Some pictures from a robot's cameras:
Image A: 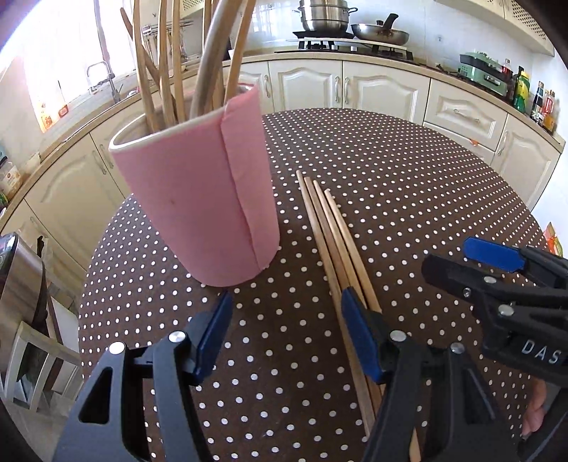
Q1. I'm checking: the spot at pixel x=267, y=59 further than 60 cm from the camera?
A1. yes

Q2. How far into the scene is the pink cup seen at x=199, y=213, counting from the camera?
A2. I'd say 9.6 cm.

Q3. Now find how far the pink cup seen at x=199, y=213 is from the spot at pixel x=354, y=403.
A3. The distance is about 12.9 cm.

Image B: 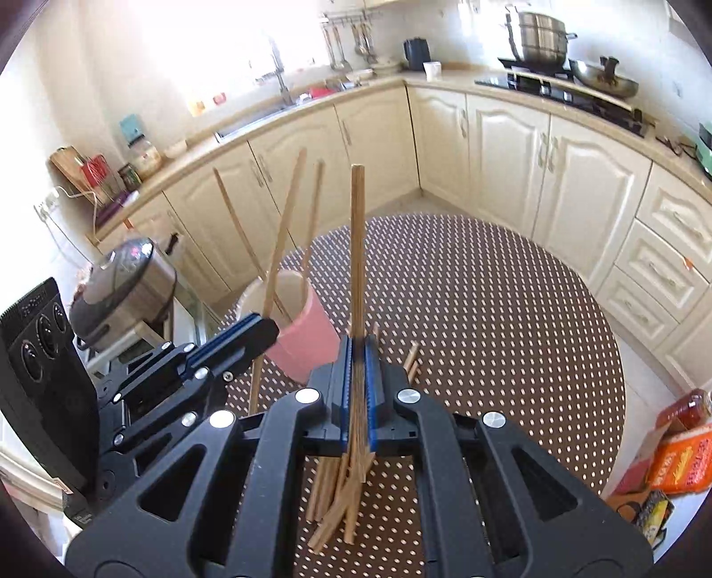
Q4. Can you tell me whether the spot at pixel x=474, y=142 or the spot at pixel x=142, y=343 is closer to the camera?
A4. I'd say the spot at pixel x=142, y=343.

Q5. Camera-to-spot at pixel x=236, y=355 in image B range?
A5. 13.2 cm from the camera.

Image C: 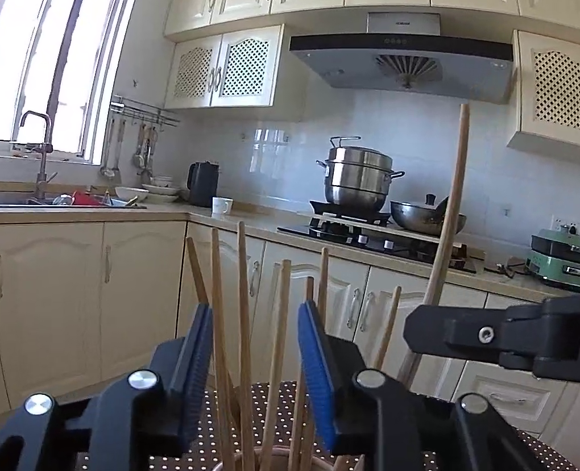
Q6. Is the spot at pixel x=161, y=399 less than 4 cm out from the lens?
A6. no

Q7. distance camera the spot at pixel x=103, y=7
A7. Estimated at 140.3 cm.

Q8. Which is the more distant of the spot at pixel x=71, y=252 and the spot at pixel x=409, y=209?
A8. The spot at pixel x=409, y=209, it's more distant.

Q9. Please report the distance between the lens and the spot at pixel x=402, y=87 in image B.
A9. The spot at pixel x=402, y=87 in image B sits about 113.3 cm away.

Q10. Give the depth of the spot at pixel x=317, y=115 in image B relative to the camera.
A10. Its depth is about 103.8 cm.

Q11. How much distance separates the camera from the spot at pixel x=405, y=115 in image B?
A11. The spot at pixel x=405, y=115 in image B sits about 124.1 cm away.

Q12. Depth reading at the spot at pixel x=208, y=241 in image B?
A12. The camera is 110.6 cm from the spot at pixel x=208, y=241 in image B.

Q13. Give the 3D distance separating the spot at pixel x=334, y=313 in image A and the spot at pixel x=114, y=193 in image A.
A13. 109.4 cm

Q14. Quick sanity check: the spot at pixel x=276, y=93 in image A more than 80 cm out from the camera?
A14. yes

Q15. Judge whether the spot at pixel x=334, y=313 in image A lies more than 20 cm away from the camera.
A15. no

